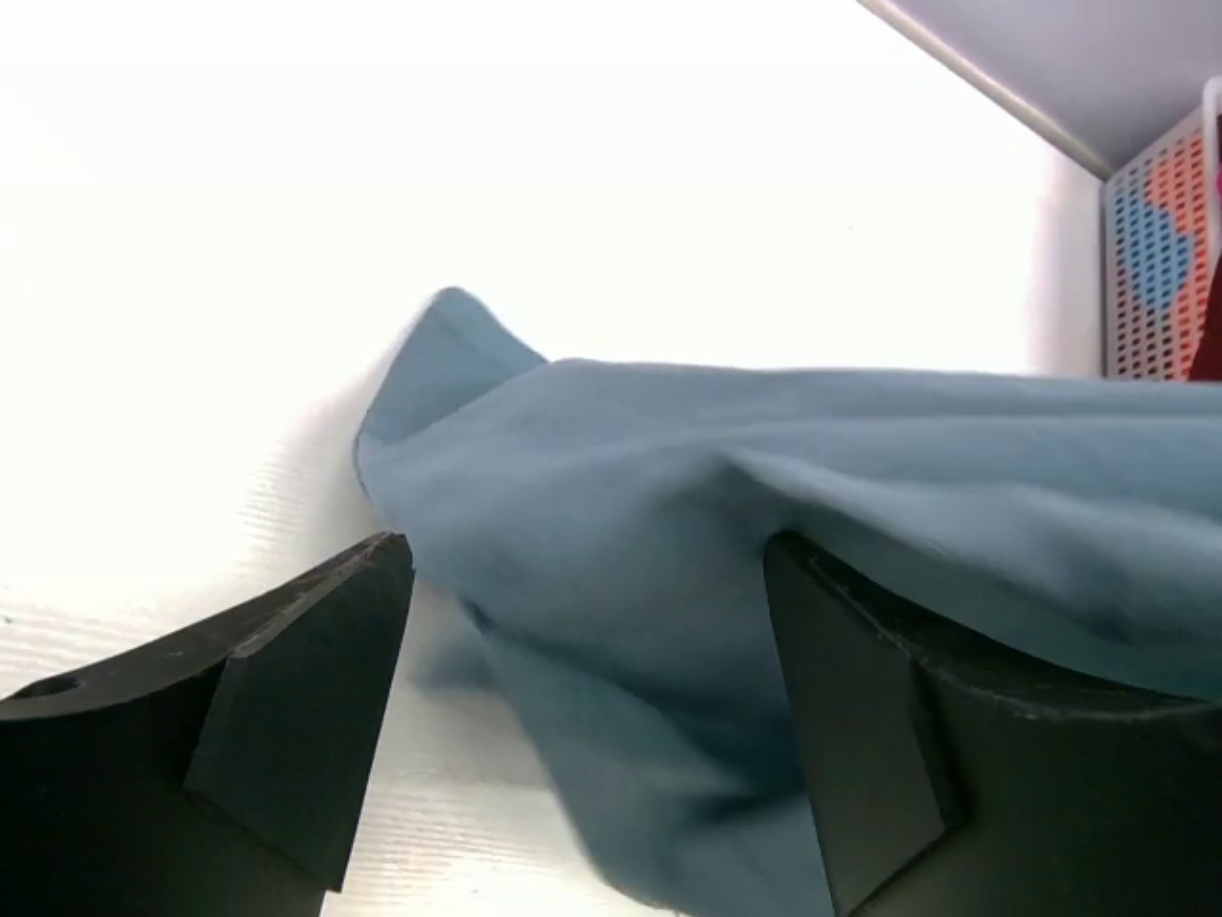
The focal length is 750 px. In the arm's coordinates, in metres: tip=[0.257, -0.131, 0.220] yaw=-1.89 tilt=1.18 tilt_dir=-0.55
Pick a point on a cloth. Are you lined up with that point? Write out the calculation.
Cloth: at (764, 497)
Where the gripper would land, going straight down: (374, 601)
Gap right in the image ≈ 0.031 m
Gap up in the image ≈ 0.010 m
Image right, in the arm's axes = (cos(yaw), sin(yaw)) = (cos(-1.89), sin(-1.89)) = (-0.314, -0.949)
Image up, in the arm's axes = (-sin(yaw), cos(yaw)) = (0.949, -0.314)
Move = gap right · image right + gap up · image up = 0.031 · (-0.314, -0.949) + 0.010 · (0.949, -0.314) = (0.000, -0.033) m
Target = tip + move = (0.257, -0.131) + (0.000, -0.033) = (0.257, -0.164) m
Distance to move = √(0.000² + (-0.033)²) = 0.033 m
Lined up (within 0.02 m)? 0.033 ≥ 0.02, so no
